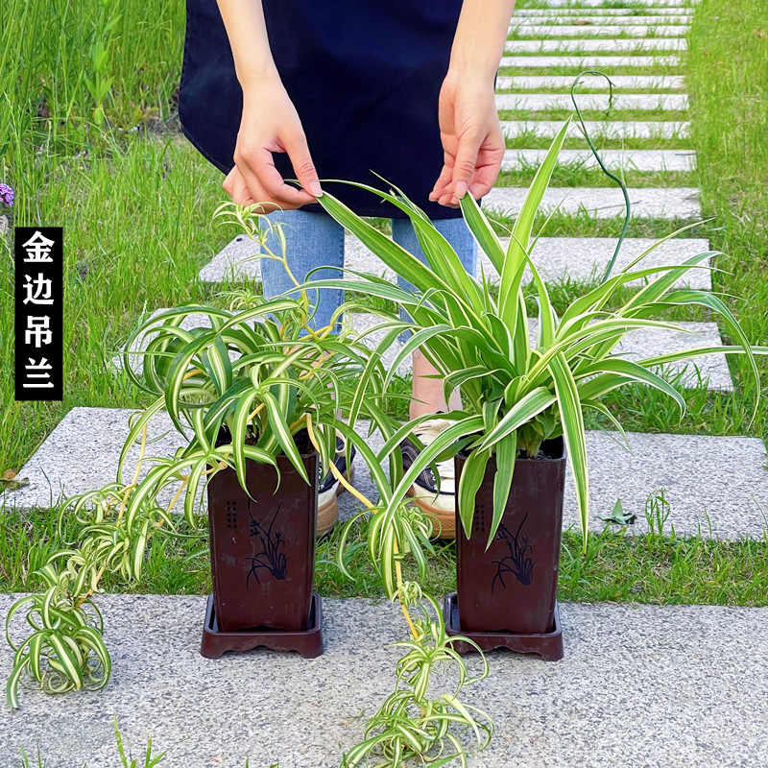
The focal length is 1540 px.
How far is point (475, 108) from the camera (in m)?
1.700
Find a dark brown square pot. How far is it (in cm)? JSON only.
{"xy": [515, 549], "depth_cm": 170.6}
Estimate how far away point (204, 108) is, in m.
2.018
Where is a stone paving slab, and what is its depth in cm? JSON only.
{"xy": [549, 259], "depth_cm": 300.1}
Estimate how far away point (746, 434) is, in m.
2.310
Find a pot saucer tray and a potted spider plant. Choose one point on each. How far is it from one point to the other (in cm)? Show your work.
Pot saucer tray: at (263, 636), depth ~ 175.6 cm
Potted spider plant: at (251, 441), depth ~ 172.4 cm
Difference in the image plane ~ 22.4 cm
Depth difference = 175.6 - 172.4 = 3.2 cm
Total distance = sqrt(difference in the image plane**2 + depth difference**2) = sqrt(22.4**2 + 3.2**2) = 22.6 cm
